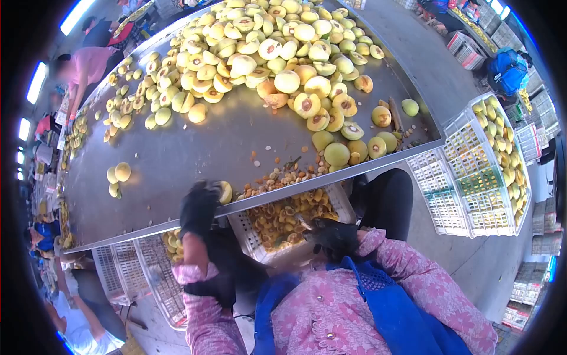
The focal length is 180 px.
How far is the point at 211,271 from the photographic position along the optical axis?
0.284m

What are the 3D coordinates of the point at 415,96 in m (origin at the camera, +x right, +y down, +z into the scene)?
(0.388, -0.269, 0.423)

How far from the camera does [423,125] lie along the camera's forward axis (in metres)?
0.436

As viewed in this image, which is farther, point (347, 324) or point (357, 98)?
point (357, 98)

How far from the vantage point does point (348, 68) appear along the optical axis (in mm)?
421

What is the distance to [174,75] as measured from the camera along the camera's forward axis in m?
0.447

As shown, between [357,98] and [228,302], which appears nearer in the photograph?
[228,302]

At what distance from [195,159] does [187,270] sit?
0.298m

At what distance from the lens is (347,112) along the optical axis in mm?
419

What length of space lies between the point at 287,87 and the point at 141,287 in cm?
123.6

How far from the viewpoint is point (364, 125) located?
0.446 m

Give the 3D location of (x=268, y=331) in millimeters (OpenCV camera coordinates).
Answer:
(-30, 193, 174)

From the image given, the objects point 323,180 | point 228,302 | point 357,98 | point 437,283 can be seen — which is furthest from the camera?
point 357,98

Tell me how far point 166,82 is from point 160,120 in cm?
13.5

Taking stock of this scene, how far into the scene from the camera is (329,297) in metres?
0.230

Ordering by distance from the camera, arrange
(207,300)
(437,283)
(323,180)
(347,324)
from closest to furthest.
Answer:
1. (347,324)
2. (437,283)
3. (207,300)
4. (323,180)

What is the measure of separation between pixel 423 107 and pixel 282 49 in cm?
44.7

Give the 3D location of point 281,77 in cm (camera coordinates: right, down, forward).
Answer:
(-2.3, -24.5, 37.3)

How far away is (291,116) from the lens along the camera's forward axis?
47.0 centimetres

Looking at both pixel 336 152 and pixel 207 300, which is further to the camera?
pixel 336 152

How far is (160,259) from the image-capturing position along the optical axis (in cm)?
64.0

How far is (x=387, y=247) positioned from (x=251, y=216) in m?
0.519

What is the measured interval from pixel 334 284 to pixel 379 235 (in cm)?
15.1
